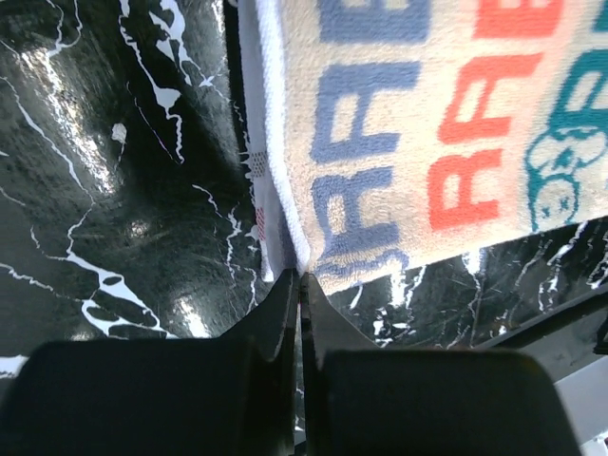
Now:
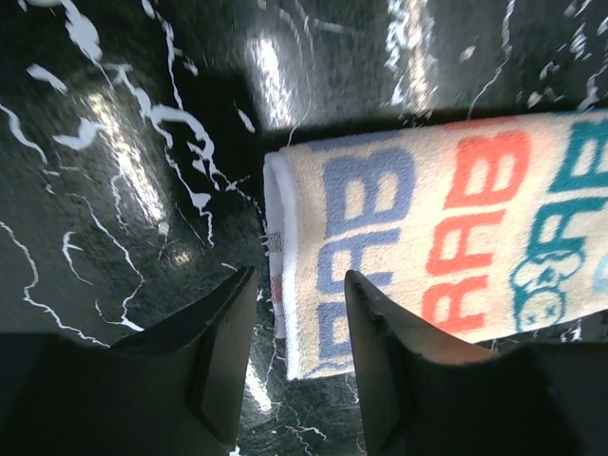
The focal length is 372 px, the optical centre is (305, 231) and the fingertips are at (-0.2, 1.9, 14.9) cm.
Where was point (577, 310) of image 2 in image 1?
[590, 204]
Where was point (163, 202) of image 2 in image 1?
[118, 96]
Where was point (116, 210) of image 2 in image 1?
[53, 102]
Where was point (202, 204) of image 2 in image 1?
[170, 104]
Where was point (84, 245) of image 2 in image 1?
[10, 150]
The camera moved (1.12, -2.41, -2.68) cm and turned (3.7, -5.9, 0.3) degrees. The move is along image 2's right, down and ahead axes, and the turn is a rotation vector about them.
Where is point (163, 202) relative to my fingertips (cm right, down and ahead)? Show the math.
Match in image 1: (118, 96)
Lens distortion: small
Without the rotation = (118, 96) rotated by (-3.7, 5.9, -0.3) degrees = (166, 129)
Shift in y = 129 - 202 = -73 px
Pixels from centre = 129 - 231 = -102 px
Depth = (focal length × move down - pixels from centre × move ahead) / shift = (372 × (-2.41) - (-102) × (-2.68)) / (-73) = (-896.52 - 273.36) / (-73) = -1169.88 / (-73) = 16.0 cm
Right of the camera = (x - centre x) × depth / focal length = (163 - 305) × 16.0 / 372 = -6.1 cm
Down from the camera = (y - centre y) × depth / focal length = (202 - 231) × 16.0 / 372 = -1.2 cm
Offset = (right, down, depth) - fingertips = (-6.1, -1.2, 16.0) - (-0.2, 1.9, 14.9) = (-5.9, -3.1, 1.1) cm
Between the fingers? no
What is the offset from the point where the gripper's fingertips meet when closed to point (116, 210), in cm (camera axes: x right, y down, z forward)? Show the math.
Match in image 1: (53, 102)
Lens distortion: small
Without the rotation = (53, 102) rotated by (-3.7, 5.9, -0.3) degrees = (109, 136)
Shift in y = 136 - 210 = -74 px
Pixels from centre = 136 - 231 = -95 px
Depth = (focal length × move down - pixels from centre × move ahead) / shift = (372 × (-2.41) - (-95) × (-2.68)) / (-74) = (-896.52 - 254.6) / (-74) = -1151.12 / (-74) = 15.6 cm
Right of the camera = (x - centre x) × depth / focal length = (116 - 305) × 15.6 / 372 = -7.9 cm
Down from the camera = (y - centre y) × depth / focal length = (210 - 231) × 15.6 / 372 = -0.9 cm
Offset = (right, down, depth) - fingertips = (-7.9, -0.9, 15.6) - (-0.2, 1.9, 14.9) = (-7.7, -2.8, 0.7) cm
Between the fingers? no
